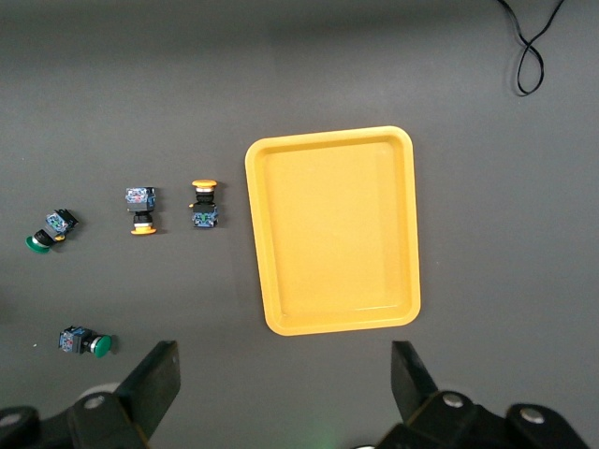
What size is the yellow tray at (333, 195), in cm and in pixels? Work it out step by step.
Physical span ≈ 33.3 cm
Opposite edges: (326, 133), (346, 329)
Span in pixels = √((346 − 326)² + (329 − 133)²) = 197 px
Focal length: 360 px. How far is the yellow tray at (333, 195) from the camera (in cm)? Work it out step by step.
Distance = focal length × physical span ÷ span in pixels = 360 × 33.3 ÷ 197 = 60.9 cm
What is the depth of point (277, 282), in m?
0.64
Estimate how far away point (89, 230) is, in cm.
63.6
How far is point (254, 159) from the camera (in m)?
0.57
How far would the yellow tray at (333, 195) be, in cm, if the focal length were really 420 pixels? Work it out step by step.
Distance = focal length × physical span ÷ span in pixels = 420 × 33.3 ÷ 197 = 71.0 cm
